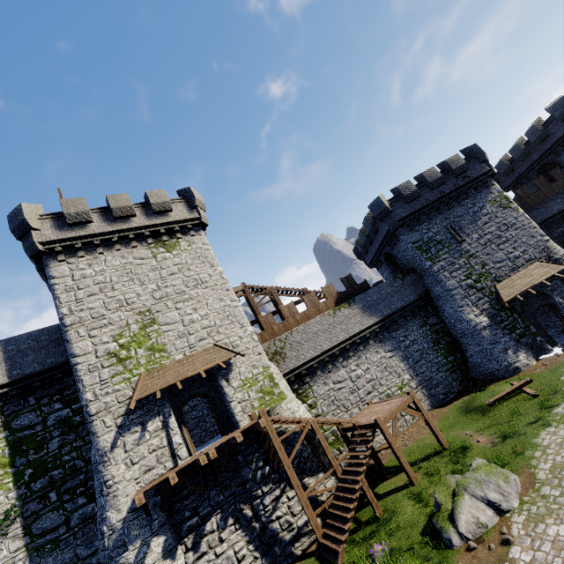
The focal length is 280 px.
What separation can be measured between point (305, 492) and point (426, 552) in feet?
18.0

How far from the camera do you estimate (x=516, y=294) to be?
70.0ft

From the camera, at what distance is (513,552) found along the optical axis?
8.32 metres

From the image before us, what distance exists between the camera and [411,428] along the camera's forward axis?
64.9 ft

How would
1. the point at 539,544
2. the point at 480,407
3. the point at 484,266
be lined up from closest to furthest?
the point at 539,544, the point at 480,407, the point at 484,266

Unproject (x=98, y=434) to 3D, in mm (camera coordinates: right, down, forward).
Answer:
(-8766, 7252, 13453)

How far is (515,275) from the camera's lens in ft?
73.9

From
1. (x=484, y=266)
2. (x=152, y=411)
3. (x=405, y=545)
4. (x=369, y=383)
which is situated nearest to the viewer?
(x=405, y=545)

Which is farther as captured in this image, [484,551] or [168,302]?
[168,302]

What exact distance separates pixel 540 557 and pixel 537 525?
3.88 feet

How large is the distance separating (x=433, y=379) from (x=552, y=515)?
1372cm

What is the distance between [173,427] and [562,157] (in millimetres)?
41861

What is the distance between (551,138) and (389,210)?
1968cm

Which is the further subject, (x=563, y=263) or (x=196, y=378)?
(x=563, y=263)

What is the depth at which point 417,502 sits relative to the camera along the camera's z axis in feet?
40.5

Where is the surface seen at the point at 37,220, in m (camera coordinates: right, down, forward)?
(-14.62, -3.66, 16.86)

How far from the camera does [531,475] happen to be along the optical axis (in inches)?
420

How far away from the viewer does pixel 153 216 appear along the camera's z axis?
2003 centimetres

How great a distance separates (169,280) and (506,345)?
2454 centimetres

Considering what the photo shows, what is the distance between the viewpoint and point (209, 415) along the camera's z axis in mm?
22625

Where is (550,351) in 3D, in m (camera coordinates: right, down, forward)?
(19.57, 5.04, 20.56)

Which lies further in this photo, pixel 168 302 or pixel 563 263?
pixel 563 263

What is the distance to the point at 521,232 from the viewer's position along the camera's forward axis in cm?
2361
